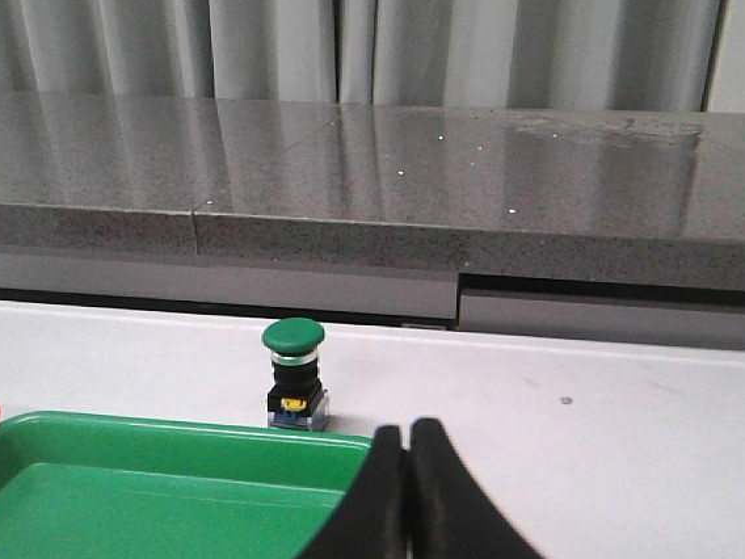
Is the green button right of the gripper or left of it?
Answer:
Left
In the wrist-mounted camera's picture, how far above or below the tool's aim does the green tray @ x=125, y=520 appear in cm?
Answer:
Down: 16.9 centimeters
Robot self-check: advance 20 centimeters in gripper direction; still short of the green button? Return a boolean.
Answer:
True
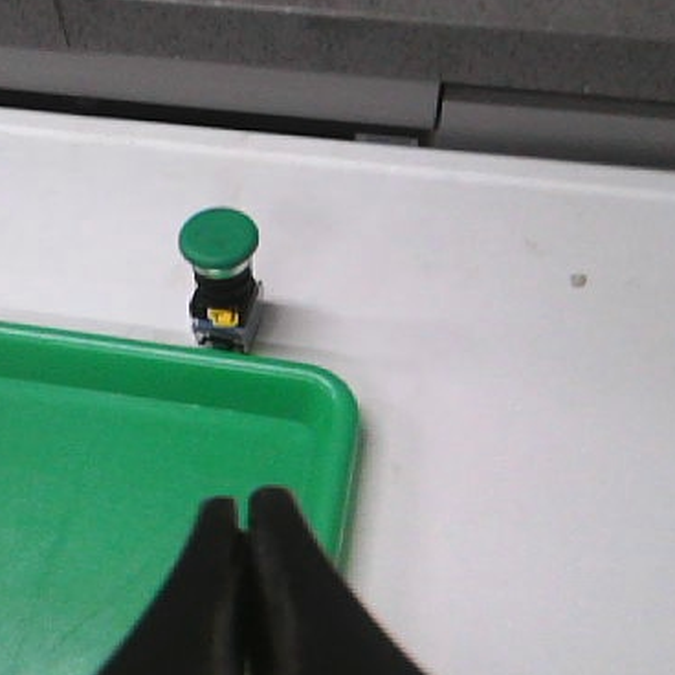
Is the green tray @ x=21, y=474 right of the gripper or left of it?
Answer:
Left
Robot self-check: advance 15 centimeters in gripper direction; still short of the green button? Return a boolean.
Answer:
True
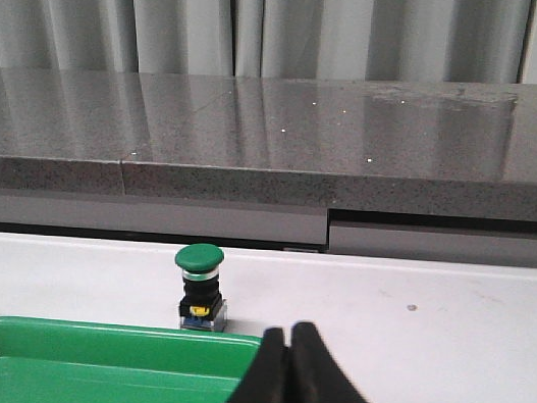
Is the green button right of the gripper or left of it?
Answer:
Left
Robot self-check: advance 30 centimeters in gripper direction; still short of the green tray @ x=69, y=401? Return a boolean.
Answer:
False
